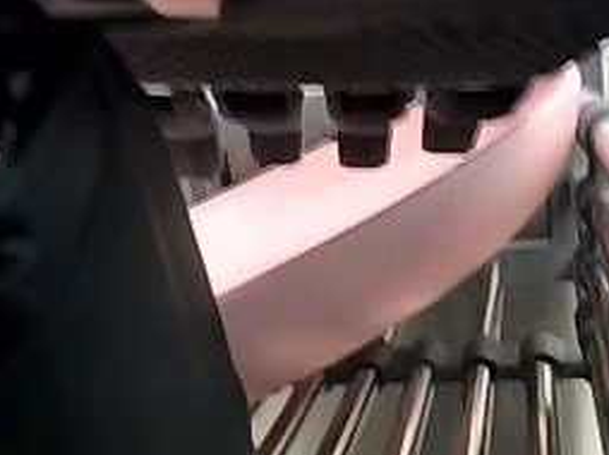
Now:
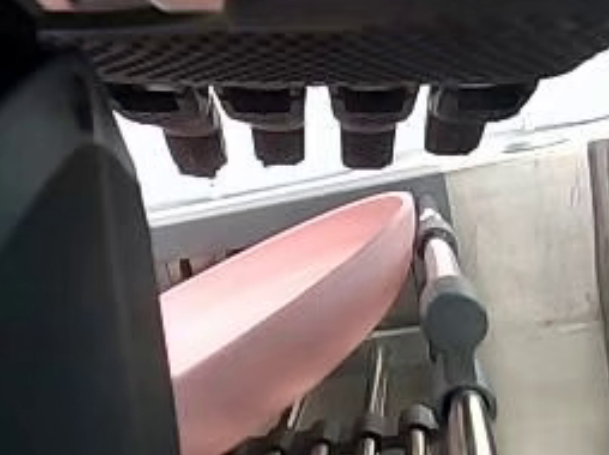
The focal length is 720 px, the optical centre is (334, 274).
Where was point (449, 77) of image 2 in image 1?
on the gripper
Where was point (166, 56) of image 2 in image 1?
on the gripper
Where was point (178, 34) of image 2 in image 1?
on the gripper
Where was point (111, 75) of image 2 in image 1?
on the gripper
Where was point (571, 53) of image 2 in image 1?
on the gripper
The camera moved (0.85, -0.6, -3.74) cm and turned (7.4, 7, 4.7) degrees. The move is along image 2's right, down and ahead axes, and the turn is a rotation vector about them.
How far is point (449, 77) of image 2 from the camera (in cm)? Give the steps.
Same point in image 1: it moves with the camera, so can't triangulate
Estimated depth ≈ 7.5 cm
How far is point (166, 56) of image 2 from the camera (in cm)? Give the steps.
Same point in image 1: it moves with the camera, so can't triangulate
Estimated depth ≈ 6.6 cm
